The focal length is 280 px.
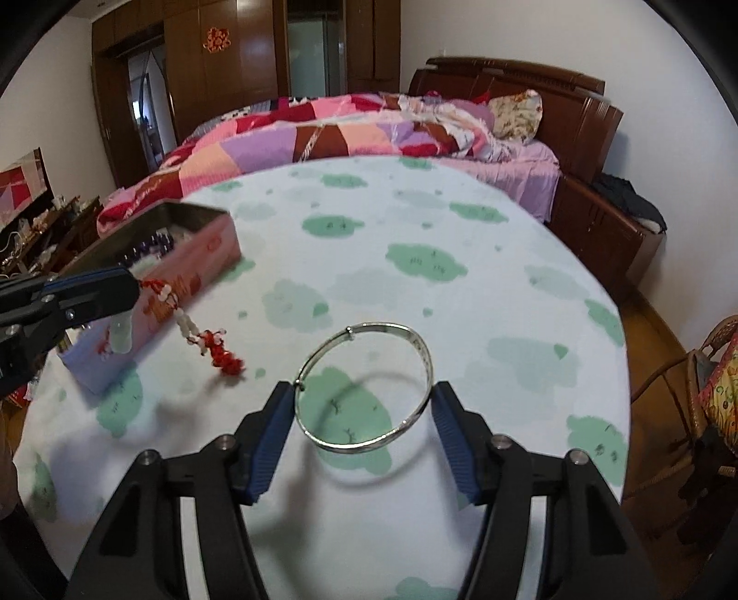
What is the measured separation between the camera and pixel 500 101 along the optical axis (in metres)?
1.117

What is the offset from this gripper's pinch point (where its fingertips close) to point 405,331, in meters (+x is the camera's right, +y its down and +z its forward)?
(0.022, -0.028, 0.011)

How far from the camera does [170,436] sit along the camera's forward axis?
12.9 centimetres

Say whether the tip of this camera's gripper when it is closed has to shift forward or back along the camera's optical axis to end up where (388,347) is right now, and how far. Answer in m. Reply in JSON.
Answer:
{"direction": "forward", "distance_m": 0.046}

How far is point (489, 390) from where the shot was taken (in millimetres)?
147

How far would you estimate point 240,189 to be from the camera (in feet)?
1.177

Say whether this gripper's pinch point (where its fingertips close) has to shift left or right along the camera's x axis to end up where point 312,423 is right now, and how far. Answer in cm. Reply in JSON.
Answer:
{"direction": "left", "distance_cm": 2.7}

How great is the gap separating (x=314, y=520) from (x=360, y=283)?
0.543ft

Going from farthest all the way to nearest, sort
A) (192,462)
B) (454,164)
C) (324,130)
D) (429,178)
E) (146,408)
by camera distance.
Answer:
(454,164)
(324,130)
(429,178)
(146,408)
(192,462)

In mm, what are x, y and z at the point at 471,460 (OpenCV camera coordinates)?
(32, 42, 69)

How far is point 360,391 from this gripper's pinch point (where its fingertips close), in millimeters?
26

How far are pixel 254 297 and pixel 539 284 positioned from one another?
235 mm

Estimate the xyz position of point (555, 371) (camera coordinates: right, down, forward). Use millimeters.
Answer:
(124, 36, 146)

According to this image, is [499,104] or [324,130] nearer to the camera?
[324,130]

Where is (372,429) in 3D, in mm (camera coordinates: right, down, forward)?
(6, 59, 138)

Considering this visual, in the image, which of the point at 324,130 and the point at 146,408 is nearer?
the point at 146,408

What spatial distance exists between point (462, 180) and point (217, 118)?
6.370ft

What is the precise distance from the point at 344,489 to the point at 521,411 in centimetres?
10.4

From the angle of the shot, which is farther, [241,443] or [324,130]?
[324,130]

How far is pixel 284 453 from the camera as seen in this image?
0.128m

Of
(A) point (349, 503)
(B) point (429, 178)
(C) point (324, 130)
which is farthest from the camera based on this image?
(C) point (324, 130)

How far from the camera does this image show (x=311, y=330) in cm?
18.7

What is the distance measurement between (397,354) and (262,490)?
0.118 meters

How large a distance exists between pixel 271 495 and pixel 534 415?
0.146 m

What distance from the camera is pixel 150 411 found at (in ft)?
0.454

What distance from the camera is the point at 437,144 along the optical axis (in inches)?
36.01

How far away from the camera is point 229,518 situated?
1.82 inches
